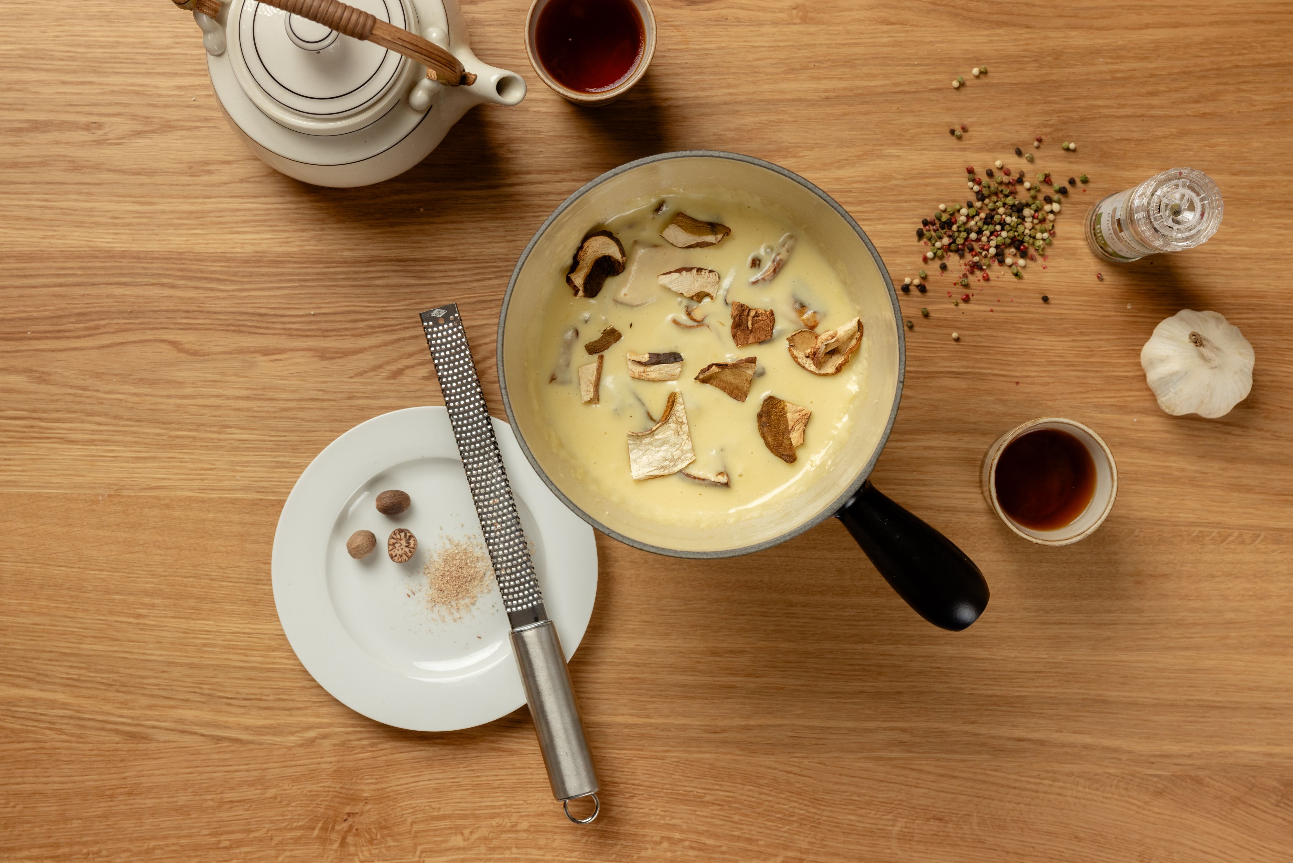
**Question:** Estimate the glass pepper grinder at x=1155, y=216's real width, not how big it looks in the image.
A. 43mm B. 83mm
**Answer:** A.

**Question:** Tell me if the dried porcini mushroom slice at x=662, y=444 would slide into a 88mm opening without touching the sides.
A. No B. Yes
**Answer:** B.

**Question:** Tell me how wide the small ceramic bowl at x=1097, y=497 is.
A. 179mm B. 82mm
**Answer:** B.

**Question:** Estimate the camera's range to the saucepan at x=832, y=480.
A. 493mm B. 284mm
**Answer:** A.

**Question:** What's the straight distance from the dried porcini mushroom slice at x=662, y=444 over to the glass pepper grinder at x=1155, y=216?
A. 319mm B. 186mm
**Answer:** A.

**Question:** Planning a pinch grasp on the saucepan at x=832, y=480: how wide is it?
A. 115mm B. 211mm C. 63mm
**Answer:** B.

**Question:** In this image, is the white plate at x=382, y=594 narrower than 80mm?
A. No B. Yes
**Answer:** A.

